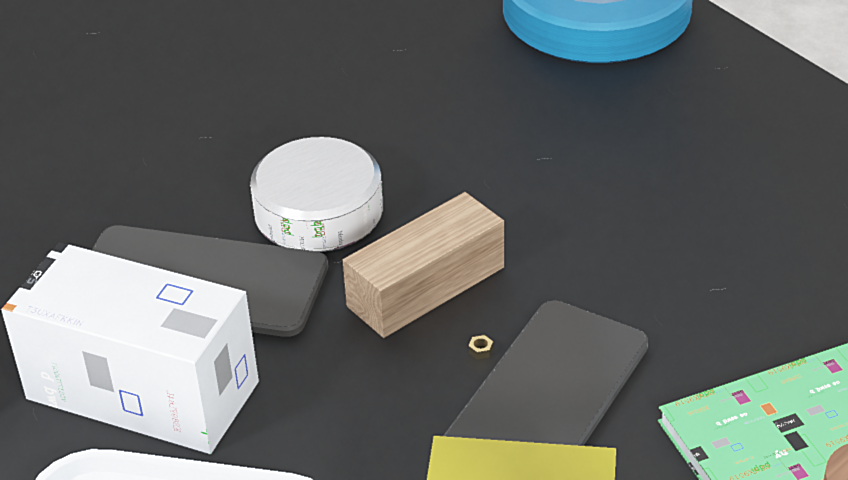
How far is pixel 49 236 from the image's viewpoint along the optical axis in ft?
3.576

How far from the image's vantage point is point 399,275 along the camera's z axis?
3.250 ft

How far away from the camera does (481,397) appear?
956mm

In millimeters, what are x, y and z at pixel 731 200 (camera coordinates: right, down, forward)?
(204, -26, 1094)

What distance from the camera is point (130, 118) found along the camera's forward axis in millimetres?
1185

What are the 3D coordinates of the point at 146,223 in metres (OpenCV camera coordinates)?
(-0.184, -0.011, 1.097)

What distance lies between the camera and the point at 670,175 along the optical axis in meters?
1.116

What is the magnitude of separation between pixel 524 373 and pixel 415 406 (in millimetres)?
67

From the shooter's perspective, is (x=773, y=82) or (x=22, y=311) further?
(x=773, y=82)

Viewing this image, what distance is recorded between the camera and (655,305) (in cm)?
102.1

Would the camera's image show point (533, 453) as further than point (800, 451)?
No

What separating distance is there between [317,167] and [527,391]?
22.3cm

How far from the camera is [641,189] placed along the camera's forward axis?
1.106 meters

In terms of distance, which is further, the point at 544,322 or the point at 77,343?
the point at 544,322

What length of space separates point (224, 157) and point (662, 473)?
1.316ft

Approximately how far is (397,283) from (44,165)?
0.999 ft

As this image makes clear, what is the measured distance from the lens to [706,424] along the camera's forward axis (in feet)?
3.049
